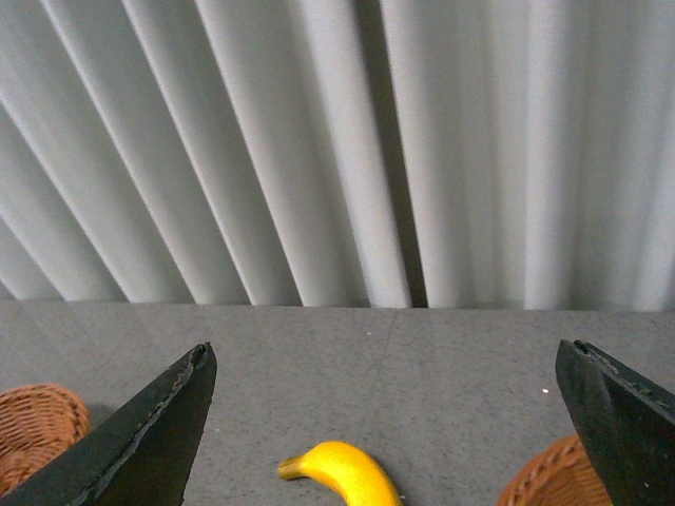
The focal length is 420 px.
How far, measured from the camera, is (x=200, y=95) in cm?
46.3

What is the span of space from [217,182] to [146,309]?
0.944 feet

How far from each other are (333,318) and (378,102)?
0.269 meters

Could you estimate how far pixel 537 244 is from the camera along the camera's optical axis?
1.455 ft

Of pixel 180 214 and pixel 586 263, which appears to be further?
pixel 180 214

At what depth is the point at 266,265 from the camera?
1.921ft

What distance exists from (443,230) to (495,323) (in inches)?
4.72

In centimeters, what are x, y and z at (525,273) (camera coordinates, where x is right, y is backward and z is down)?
(21.0, -47.1, 1.7)

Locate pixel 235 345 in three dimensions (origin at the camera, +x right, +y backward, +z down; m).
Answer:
(-0.134, -0.546, 0.113)

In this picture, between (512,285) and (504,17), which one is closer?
(504,17)

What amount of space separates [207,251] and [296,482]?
13.98 inches

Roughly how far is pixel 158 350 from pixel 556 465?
496mm

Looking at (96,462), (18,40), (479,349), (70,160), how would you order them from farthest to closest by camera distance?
1. (70,160)
2. (18,40)
3. (479,349)
4. (96,462)

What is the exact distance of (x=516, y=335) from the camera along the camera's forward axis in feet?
1.467

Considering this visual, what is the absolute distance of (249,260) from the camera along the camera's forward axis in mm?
576

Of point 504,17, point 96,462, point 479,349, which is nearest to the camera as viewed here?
point 96,462

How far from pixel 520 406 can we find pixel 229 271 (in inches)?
16.87

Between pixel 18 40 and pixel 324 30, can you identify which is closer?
pixel 324 30

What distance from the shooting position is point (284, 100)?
0.449 metres

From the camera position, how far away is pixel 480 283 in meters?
0.517

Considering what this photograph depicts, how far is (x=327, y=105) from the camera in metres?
0.435

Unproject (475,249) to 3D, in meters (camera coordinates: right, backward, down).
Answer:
(0.161, -0.496, -0.011)

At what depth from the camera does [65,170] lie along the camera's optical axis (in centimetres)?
56.2
